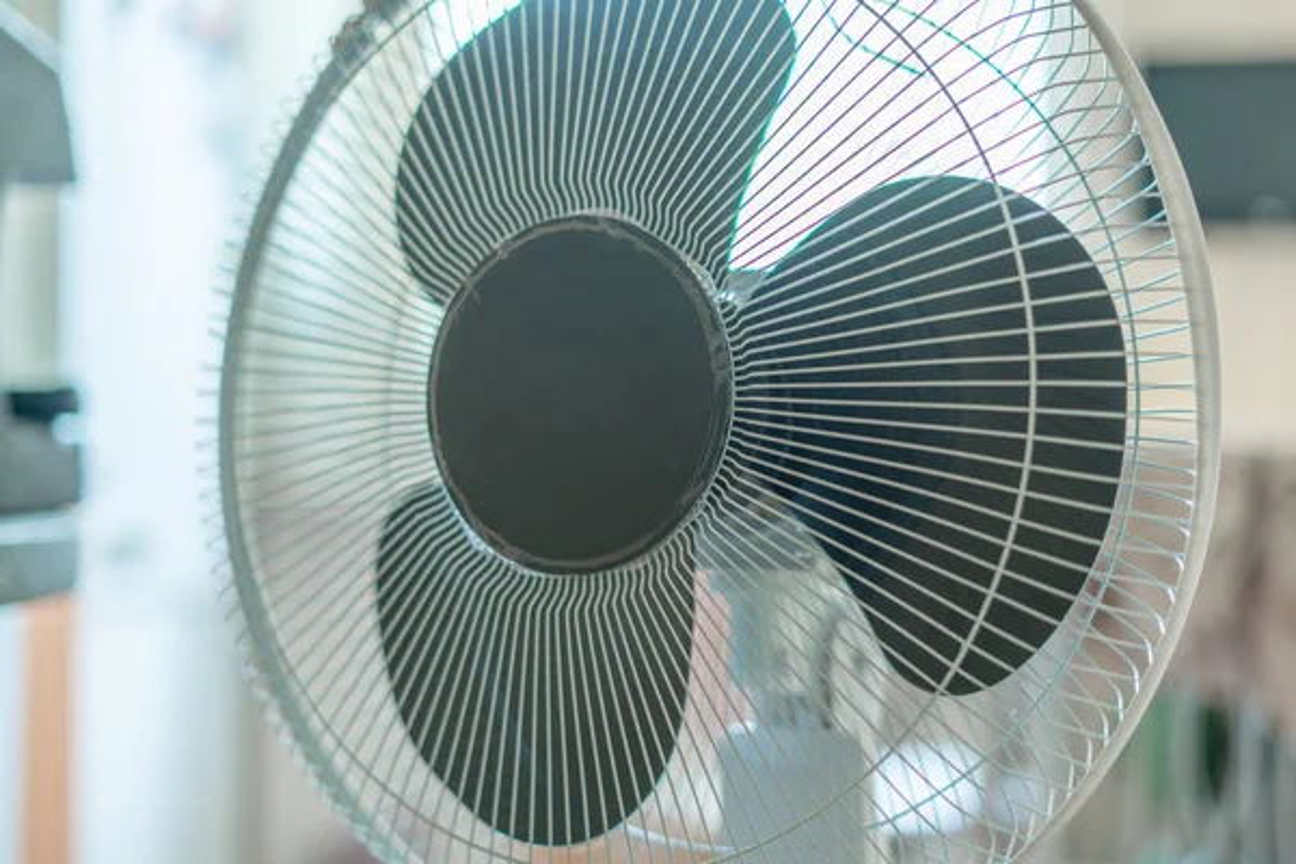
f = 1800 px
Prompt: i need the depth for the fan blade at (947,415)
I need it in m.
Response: Around 0.642 meters.

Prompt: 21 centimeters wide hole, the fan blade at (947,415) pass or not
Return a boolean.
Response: true

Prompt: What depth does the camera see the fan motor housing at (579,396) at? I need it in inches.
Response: Somewhere near 26.5 inches.

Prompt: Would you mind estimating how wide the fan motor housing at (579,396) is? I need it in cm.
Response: Around 13.4 centimeters across.

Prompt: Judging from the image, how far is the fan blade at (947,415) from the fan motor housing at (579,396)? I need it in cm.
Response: Roughly 13.6 centimeters.

